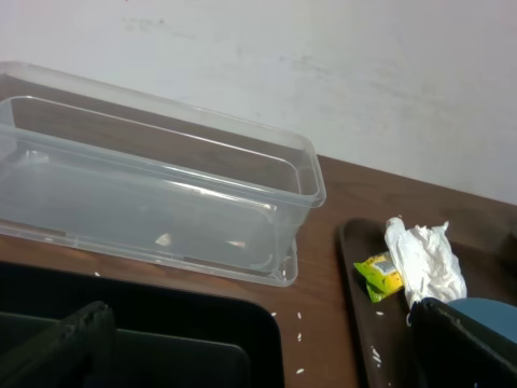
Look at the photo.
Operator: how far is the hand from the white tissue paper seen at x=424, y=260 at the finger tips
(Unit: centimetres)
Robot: Something like 31.6 centimetres.
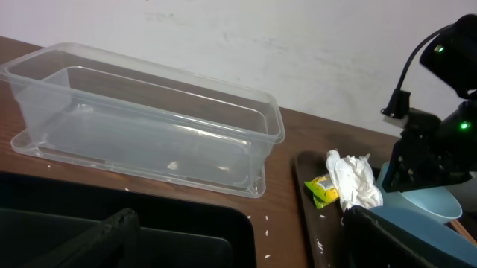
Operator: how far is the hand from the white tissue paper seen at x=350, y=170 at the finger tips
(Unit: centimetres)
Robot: Something like 32.1 centimetres.
